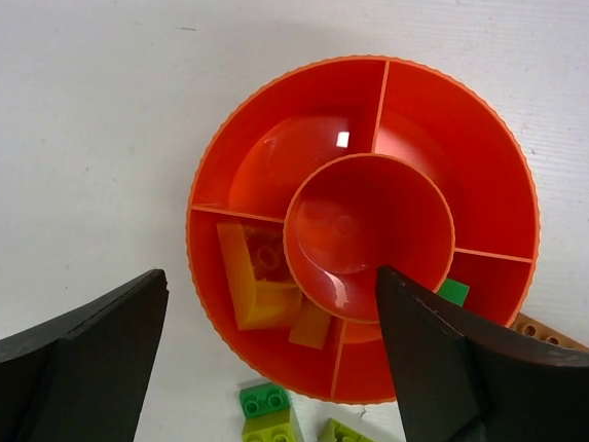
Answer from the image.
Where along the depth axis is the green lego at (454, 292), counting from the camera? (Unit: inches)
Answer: Somewhere near 7.5 inches.
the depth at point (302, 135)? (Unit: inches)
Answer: 9.6 inches or so.
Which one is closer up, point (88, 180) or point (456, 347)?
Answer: Point (456, 347) sits closer.
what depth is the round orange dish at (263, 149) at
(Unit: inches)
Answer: Maybe 9.6 inches.
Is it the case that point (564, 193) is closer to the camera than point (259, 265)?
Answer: no
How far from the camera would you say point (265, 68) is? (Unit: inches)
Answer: Depth: 10.3 inches.
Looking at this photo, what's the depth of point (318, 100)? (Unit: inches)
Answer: Estimated at 8.4 inches.
